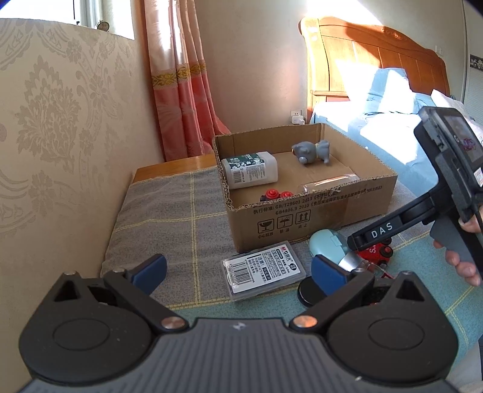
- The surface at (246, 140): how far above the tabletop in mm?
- Relative to the tabletop, the height of the surface at (246, 140) is 45 mm.
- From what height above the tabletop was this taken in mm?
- The lens's height over the tabletop is 235 mm.
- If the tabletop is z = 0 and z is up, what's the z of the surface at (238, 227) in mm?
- The surface at (238, 227) is 51 mm above the tabletop.
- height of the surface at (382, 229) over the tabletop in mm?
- The surface at (382, 229) is 105 mm above the tabletop.
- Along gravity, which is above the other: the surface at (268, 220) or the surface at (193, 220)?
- Of the surface at (268, 220) and the surface at (193, 220), the surface at (268, 220) is higher.
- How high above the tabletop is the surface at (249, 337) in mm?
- Measured up from the tabletop, the surface at (249, 337) is at 173 mm.
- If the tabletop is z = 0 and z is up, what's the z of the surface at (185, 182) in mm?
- Relative to the tabletop, the height of the surface at (185, 182) is 0 mm.
